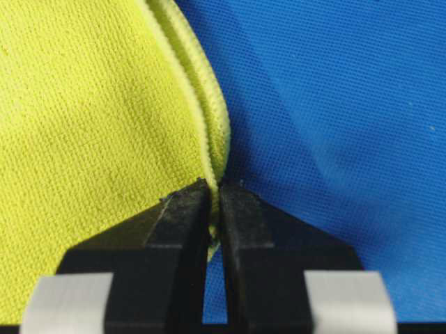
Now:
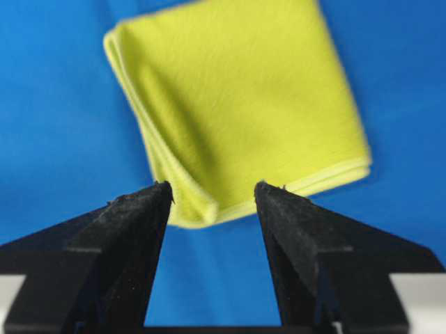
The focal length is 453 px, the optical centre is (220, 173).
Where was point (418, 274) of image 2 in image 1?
on the gripper
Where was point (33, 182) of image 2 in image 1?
out of view
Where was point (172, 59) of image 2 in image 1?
out of view
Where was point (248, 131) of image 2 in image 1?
out of view
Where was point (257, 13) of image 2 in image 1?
out of view
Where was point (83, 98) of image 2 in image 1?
out of view
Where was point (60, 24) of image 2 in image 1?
out of view
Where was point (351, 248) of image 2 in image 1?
on the gripper
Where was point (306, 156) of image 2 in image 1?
out of view
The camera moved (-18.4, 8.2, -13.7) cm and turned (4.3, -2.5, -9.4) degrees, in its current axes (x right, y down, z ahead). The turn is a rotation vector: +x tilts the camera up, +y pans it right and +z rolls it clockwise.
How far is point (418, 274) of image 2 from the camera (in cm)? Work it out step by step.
In image 1: it moves with the camera, so can't triangulate
Depth by eye ~ 7.7 cm
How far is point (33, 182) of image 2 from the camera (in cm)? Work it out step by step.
In image 1: out of view, so can't triangulate
Depth by eye ~ 32.3 cm
